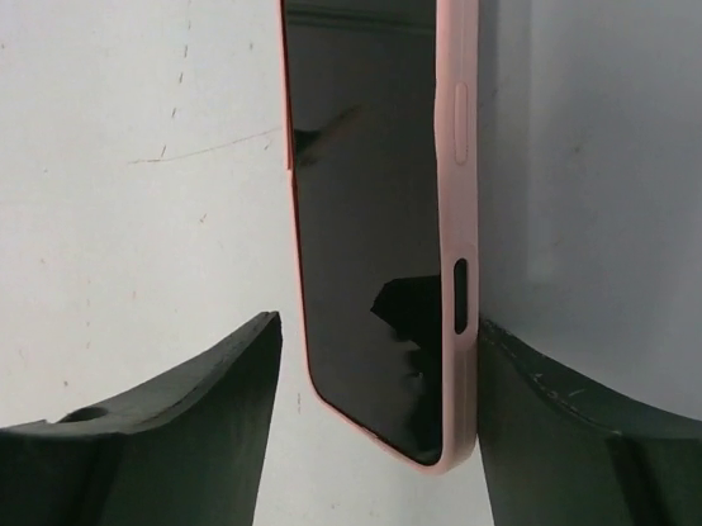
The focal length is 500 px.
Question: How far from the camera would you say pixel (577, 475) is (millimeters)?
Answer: about 64 mm

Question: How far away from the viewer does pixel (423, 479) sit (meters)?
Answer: about 0.17 m

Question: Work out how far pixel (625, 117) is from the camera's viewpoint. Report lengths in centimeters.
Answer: about 11 cm

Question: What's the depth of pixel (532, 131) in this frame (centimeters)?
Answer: about 13 cm

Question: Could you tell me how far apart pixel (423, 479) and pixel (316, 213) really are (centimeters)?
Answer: about 10 cm

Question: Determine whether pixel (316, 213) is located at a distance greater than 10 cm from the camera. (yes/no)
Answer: yes

